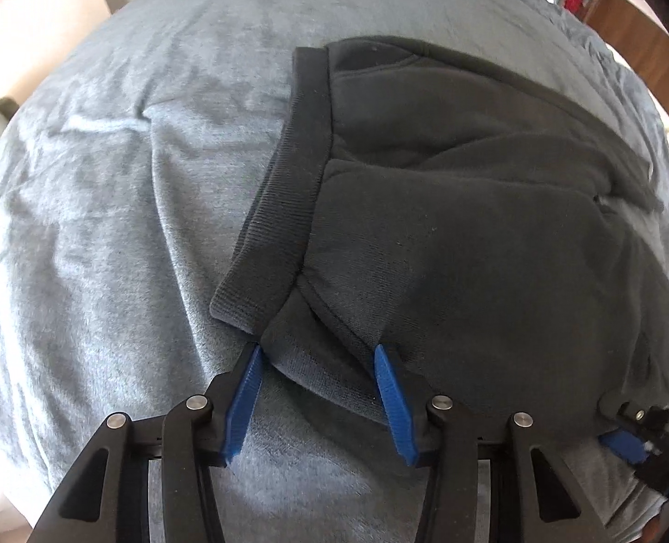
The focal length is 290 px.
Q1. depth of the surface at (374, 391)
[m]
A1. Roughly 0.109 meters.

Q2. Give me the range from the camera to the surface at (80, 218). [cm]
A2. It's about 15.0 centimeters away.

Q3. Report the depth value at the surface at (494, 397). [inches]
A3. About 4.2 inches from the camera.

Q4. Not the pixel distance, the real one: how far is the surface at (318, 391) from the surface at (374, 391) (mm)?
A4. approx 23 millimeters

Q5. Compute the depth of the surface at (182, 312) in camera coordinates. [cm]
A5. Depth: 12.7 centimeters.

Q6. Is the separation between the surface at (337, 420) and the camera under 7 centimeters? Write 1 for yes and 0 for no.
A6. 0

